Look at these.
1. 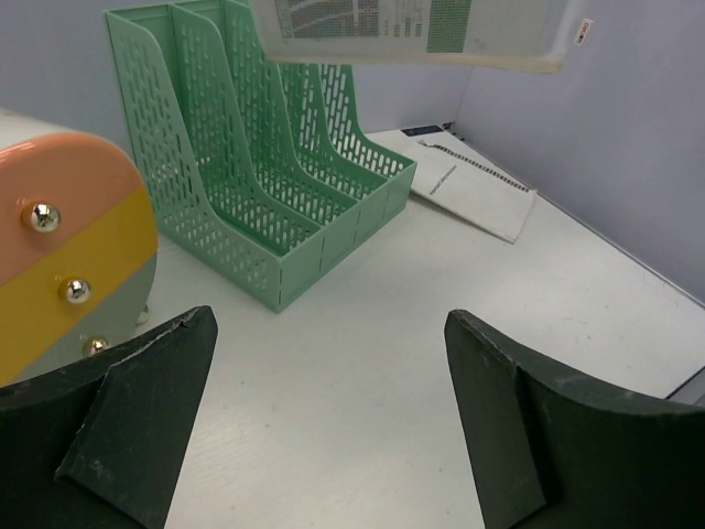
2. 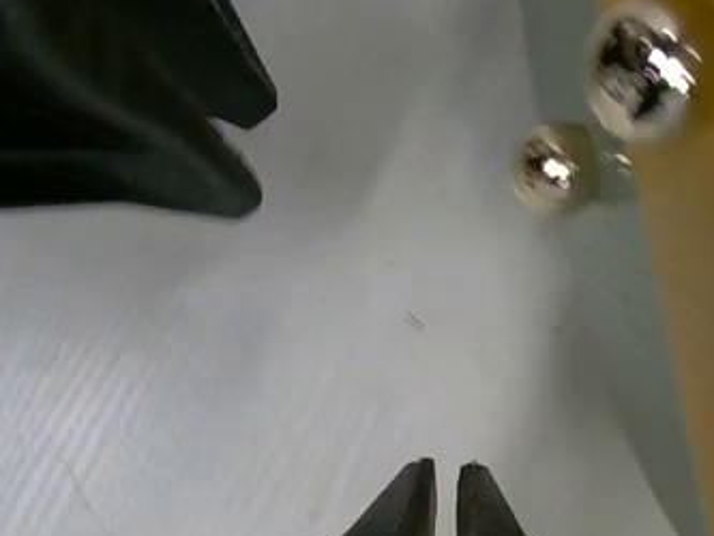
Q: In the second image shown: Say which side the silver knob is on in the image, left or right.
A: right
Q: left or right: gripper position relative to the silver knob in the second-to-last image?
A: right
